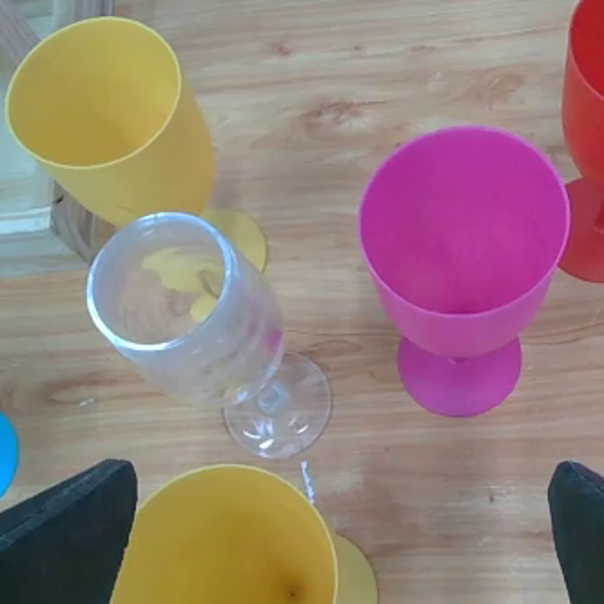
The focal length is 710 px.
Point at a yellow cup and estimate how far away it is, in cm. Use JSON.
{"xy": [98, 102], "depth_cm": 35.9}
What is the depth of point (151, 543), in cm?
26.5
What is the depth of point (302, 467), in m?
0.422
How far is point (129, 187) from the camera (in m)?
0.321
